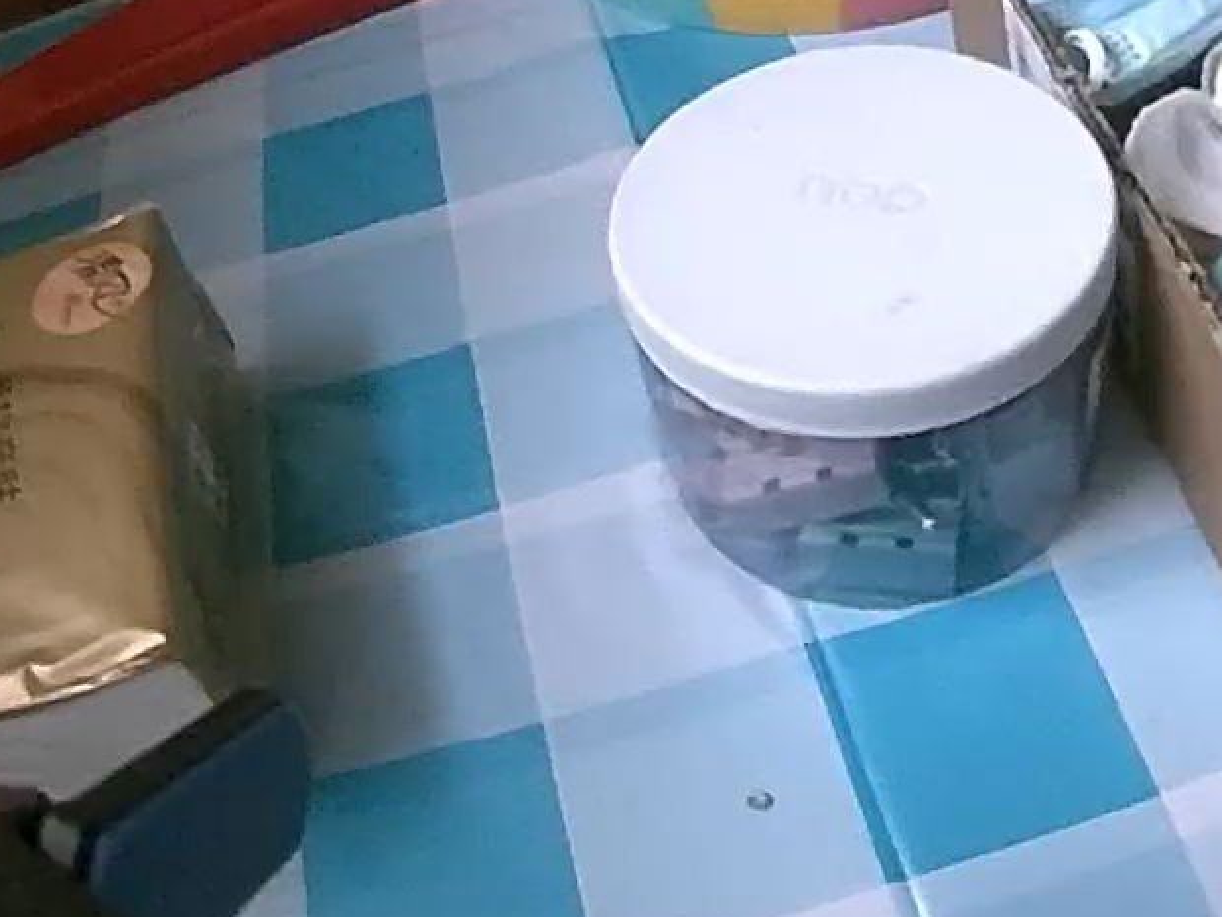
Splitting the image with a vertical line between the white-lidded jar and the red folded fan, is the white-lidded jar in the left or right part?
Right.

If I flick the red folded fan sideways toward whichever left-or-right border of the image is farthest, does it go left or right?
Right.

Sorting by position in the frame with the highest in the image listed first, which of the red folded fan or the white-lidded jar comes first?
The red folded fan.

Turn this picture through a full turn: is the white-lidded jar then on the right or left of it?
Right.

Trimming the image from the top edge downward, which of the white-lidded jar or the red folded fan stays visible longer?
The white-lidded jar.

